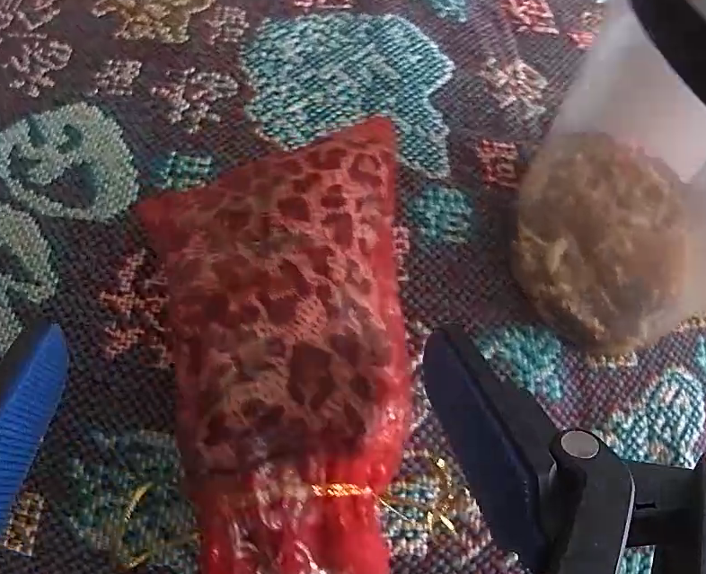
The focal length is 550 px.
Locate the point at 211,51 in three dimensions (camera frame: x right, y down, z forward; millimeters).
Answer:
(-60, -101, 218)

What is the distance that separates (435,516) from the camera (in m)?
0.15

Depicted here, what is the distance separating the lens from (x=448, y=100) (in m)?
0.22

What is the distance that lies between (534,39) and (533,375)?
0.550ft

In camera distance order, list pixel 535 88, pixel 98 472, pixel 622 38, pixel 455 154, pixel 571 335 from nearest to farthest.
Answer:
pixel 622 38 → pixel 98 472 → pixel 571 335 → pixel 455 154 → pixel 535 88

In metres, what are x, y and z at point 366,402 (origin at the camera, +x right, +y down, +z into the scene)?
(0.004, 0.027, 0.126)

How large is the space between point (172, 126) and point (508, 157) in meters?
0.13

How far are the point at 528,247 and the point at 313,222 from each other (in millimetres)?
78

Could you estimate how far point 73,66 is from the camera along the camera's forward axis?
0.683ft

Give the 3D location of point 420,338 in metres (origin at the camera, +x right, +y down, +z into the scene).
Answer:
(0.022, 0.017, 0.177)

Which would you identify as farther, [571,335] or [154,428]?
[571,335]

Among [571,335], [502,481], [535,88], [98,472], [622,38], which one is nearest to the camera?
[502,481]

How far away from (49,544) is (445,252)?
0.517 ft

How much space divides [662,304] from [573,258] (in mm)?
34

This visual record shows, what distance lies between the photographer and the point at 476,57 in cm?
23.4

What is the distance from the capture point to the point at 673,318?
0.536 ft

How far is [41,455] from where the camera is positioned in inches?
5.69

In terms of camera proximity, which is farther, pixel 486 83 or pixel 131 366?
pixel 486 83

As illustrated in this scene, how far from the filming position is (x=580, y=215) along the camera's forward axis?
5.92 inches

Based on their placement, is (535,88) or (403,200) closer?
(403,200)

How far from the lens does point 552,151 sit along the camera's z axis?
16.0 centimetres

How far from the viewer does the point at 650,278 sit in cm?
14.6

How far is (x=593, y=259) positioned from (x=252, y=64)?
156 millimetres
